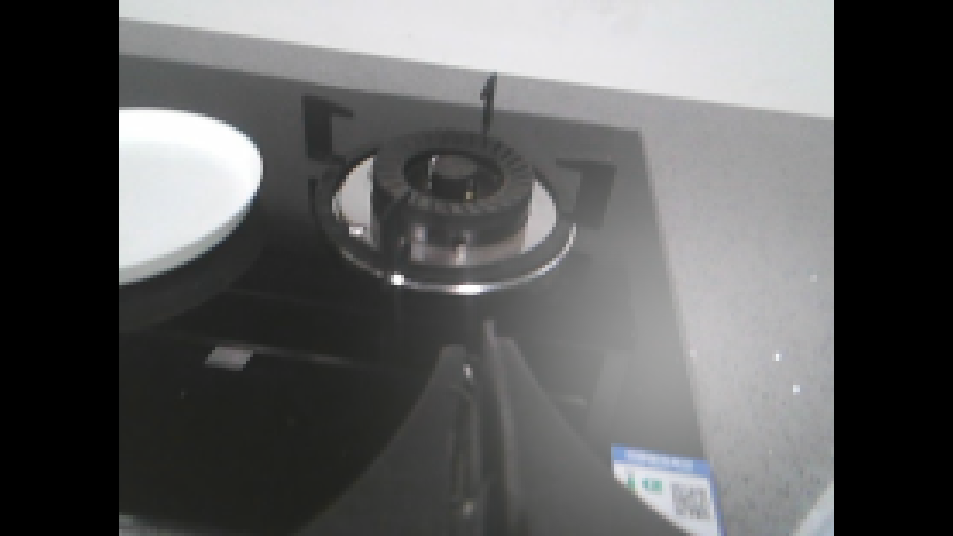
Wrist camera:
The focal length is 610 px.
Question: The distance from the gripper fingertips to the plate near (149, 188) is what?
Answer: 374 millimetres.

